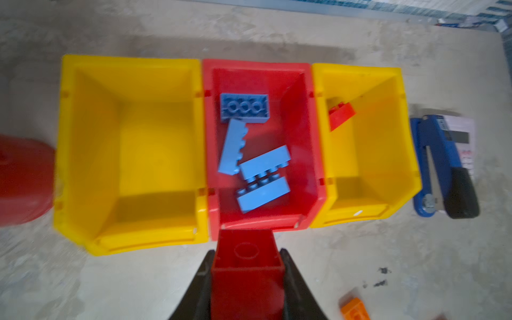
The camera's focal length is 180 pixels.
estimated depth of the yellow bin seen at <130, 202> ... 22 cm
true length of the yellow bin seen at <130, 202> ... 18 cm
